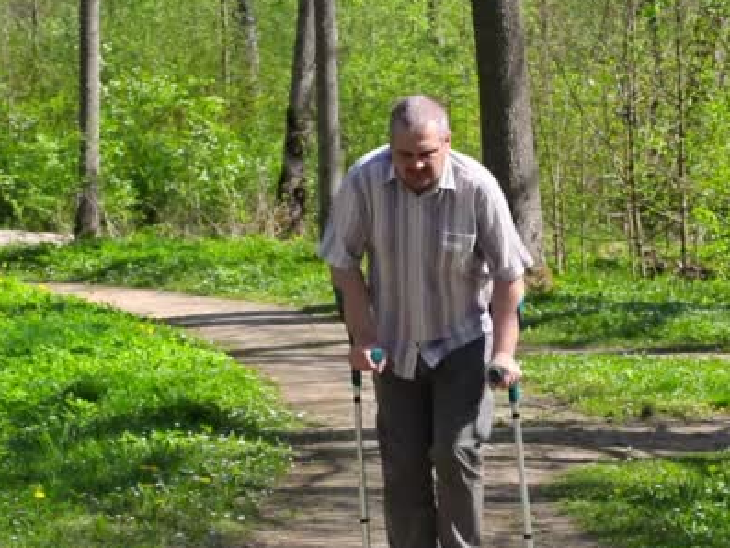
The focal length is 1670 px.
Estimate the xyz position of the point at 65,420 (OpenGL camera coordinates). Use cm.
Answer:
(-200, -98, -1127)

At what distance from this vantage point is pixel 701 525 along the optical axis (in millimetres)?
8037

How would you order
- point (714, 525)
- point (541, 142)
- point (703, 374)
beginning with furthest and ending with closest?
point (541, 142) → point (703, 374) → point (714, 525)

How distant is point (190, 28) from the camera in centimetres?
3849

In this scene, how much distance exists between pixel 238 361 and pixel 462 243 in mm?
9607

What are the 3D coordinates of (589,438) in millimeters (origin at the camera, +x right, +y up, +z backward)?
(1531, -1123, -11378)

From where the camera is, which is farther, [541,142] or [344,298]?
[541,142]

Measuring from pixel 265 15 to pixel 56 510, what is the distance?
32409mm

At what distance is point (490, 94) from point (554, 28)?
26.8 ft

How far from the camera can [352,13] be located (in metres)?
38.8

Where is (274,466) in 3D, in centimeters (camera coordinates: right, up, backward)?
(-56, -119, -1038)

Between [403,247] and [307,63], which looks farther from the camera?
[307,63]

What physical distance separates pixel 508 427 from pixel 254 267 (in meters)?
12.0

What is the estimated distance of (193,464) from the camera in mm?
9923

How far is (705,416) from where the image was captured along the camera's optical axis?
12213 millimetres

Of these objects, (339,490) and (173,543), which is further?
(339,490)

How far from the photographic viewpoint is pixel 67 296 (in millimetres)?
19234

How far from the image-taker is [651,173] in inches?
1015

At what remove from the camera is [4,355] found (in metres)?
13.9

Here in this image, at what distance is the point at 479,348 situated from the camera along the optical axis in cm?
625

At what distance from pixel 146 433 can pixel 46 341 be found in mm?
3751

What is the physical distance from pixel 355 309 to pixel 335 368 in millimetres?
8819

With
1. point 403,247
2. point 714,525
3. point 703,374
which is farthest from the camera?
point 703,374
